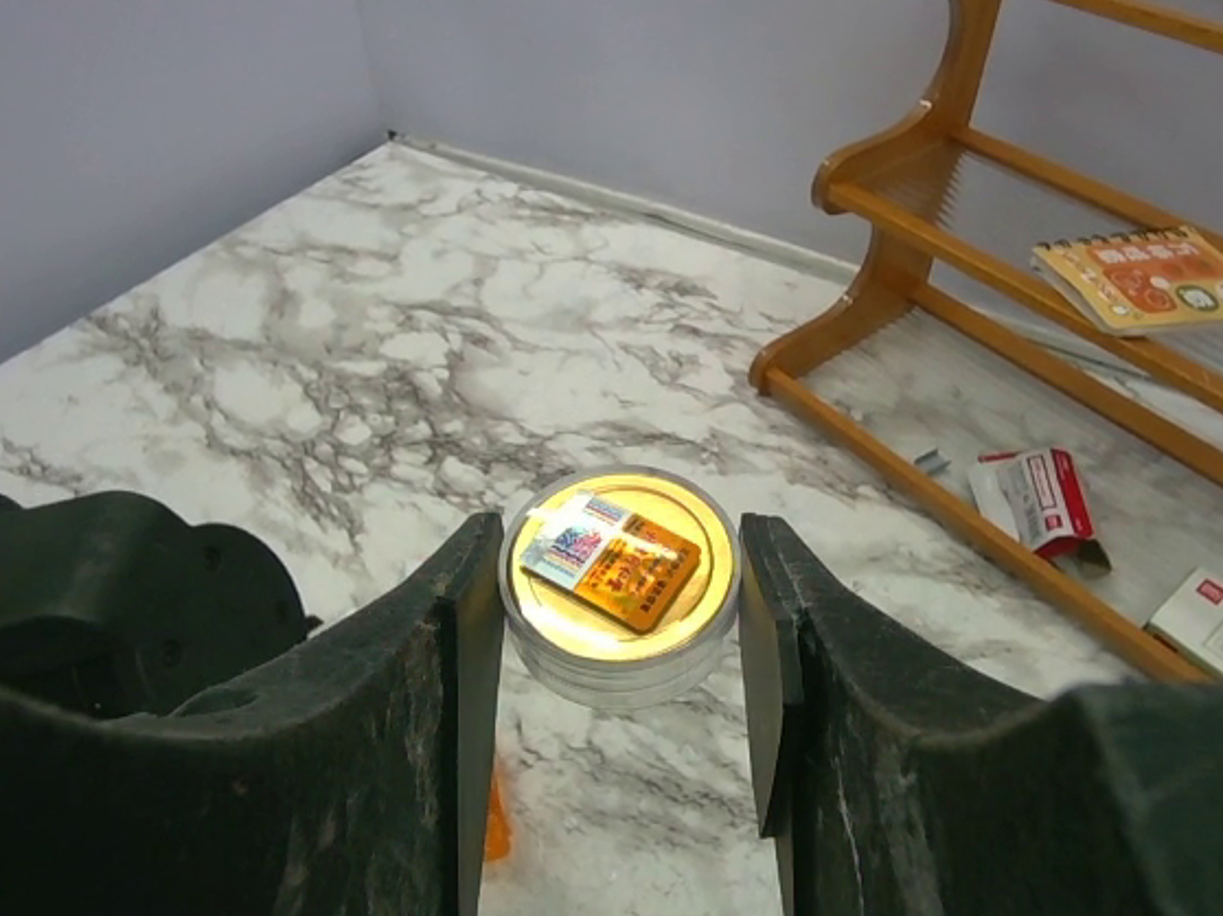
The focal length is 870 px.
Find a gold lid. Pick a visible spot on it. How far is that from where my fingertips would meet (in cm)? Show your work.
Where the fingertips would meet: at (626, 531), depth: about 14.9 cm
Gold lid: at (581, 630), depth: about 13.0 cm
Ahead = object depth - fingertip depth = 13.0 - 14.9 = -1.9 cm
Right of the fingertips: about -0.6 cm
Down from the fingertips: about 1.3 cm
Distance = sqrt(ahead^2 + right^2 + down^2) = sqrt((-1.9)^2 + (-0.6)^2 + 1.3^2) = 2.4 cm
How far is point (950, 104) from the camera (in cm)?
57.3
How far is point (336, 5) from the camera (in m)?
0.85
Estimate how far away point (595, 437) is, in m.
0.60
